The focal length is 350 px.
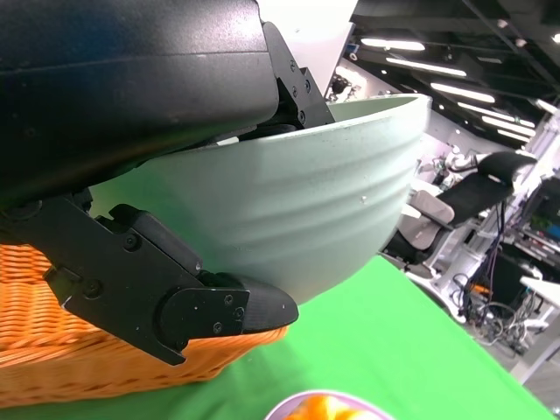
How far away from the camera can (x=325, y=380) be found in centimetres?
38.1

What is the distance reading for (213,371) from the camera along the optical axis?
0.306 metres

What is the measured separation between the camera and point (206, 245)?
0.306 feet

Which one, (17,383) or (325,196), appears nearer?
(325,196)

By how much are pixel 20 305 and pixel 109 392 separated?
0.122 m

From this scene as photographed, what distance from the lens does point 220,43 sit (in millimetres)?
62

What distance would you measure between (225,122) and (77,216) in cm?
3.2

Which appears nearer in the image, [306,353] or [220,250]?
[220,250]

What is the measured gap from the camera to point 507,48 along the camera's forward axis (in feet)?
16.949

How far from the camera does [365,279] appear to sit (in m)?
0.665

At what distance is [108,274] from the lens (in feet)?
0.222

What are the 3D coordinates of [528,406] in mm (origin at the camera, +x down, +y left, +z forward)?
(289, -358, 497)

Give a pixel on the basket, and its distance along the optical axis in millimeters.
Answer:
(52, 325), 297 millimeters

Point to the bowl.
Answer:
(297, 211)

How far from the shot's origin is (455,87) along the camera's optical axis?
598.8 cm

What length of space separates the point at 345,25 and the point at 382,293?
960 millimetres

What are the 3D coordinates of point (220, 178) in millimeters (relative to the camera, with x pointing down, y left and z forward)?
(-8, 16, 85)

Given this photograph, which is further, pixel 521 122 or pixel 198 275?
pixel 521 122

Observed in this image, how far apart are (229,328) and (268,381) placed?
297 mm
